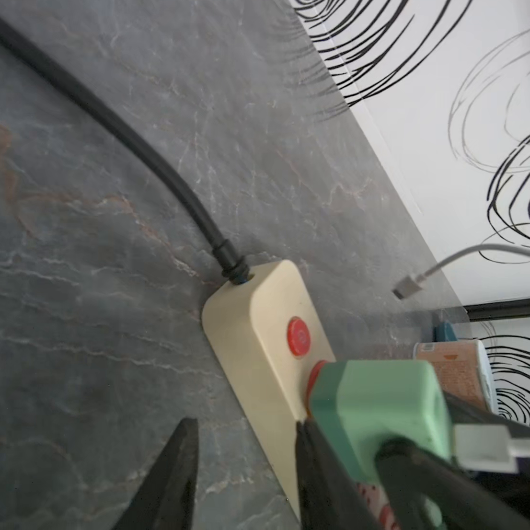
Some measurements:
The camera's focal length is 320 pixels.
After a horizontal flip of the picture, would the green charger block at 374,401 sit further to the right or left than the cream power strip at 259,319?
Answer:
left
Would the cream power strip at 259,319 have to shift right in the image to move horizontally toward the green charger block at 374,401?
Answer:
yes
